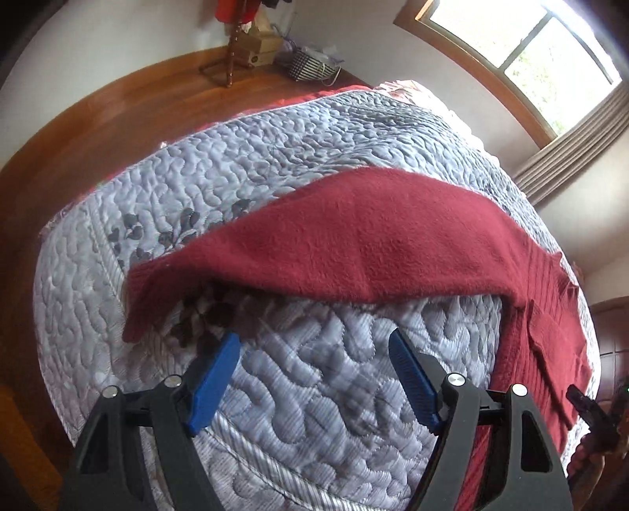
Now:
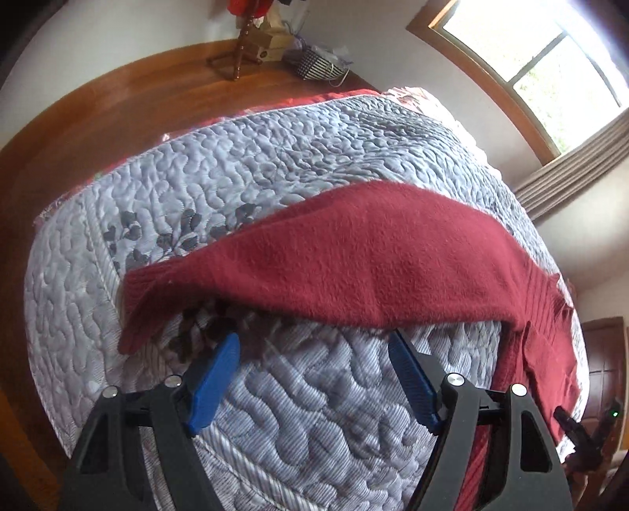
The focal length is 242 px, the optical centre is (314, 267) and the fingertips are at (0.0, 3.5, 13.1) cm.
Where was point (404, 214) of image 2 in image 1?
[392, 196]
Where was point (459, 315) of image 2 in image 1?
[451, 288]
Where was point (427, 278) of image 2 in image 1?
[416, 254]
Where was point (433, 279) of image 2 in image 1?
[423, 255]
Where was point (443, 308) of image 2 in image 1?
[434, 282]
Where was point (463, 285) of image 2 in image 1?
[455, 261]
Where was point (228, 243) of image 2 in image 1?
[221, 230]
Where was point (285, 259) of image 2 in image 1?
[274, 241]
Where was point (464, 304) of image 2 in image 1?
[456, 277]
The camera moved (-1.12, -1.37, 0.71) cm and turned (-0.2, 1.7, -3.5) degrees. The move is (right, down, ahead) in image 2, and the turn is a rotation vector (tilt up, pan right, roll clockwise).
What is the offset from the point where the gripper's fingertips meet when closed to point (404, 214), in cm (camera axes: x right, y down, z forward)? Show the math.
In image 1: (392, 196)
Lens distortion: small
Without the rotation = (392, 196) rotated by (0.2, -1.7, 3.5) degrees = (388, 200)
Parallax in x = 388 - 404 = -16 px
Pixels from centre = 388 - 314 = 74 px
Depth = (focal length * move right - pixels from centre * move ahead) / parallax = (242 * (-1.12) - 74 * 0.71) / (-16) = (-271.04 - 52.54) / (-16) = -323.58 / (-16) = 20.2 cm
Right of the camera ≈ 8.1 cm
Down from the camera ≈ -4.8 cm
Offset = (right, down, depth) - fingertips = (8.1, -4.8, 20.2) - (0.0, 3.5, 13.1) = (8.1, -8.3, 7.1) cm
Between the fingers? no
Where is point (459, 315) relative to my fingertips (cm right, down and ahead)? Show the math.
In image 1: (451, 288)
Lens distortion: too large to triangulate
Depth ≈ 15.0 cm
Right of the camera ≈ 10.5 cm
Down from the camera ≈ 3.4 cm
Offset = (right, down, depth) - fingertips = (10.5, 3.4, 15.0) - (0.0, 3.5, 13.1) = (10.5, -0.1, 1.9) cm
Between the fingers? no
